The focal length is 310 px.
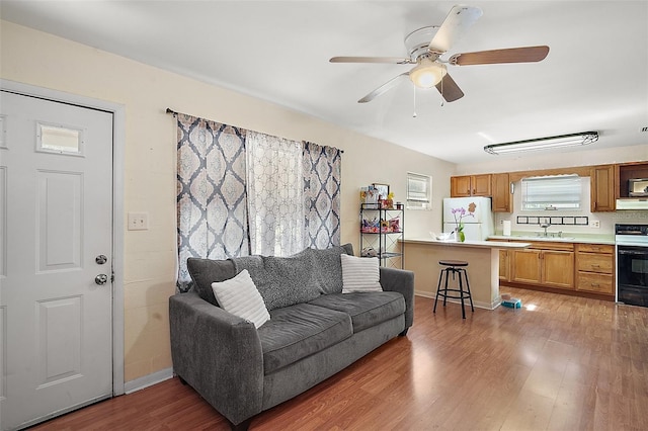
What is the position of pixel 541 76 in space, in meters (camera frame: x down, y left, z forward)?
(-1.16, -1.80, 2.59)

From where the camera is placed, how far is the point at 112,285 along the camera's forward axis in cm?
225

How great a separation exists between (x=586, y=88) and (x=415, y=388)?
9.79ft

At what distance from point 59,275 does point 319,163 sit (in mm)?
2591

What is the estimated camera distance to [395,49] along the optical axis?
2.19 meters

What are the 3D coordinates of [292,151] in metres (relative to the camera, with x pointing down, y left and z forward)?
(-0.71, 0.35, 3.42)

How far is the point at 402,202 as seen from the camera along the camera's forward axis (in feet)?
17.0

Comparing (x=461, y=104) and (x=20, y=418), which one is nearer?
(x=20, y=418)

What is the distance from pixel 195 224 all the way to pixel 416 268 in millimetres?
3510

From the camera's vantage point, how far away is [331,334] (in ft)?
7.64

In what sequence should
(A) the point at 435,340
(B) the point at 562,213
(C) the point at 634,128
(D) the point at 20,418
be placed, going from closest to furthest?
1. (D) the point at 20,418
2. (A) the point at 435,340
3. (C) the point at 634,128
4. (B) the point at 562,213

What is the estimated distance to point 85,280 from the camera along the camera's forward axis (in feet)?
7.06

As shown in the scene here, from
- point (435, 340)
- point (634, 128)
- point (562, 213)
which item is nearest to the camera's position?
point (435, 340)

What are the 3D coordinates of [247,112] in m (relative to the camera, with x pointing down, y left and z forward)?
(-1.00, 0.75, 3.04)

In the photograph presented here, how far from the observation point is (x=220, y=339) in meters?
1.89

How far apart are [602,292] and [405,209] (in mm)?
3146

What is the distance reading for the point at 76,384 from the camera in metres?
2.10

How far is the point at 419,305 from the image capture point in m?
4.41

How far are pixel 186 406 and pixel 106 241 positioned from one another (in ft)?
4.22

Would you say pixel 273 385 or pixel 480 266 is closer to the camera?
pixel 273 385

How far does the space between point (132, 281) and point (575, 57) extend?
3659mm

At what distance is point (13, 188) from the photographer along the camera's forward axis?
6.19 ft

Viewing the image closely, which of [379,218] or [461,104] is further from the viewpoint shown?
[379,218]
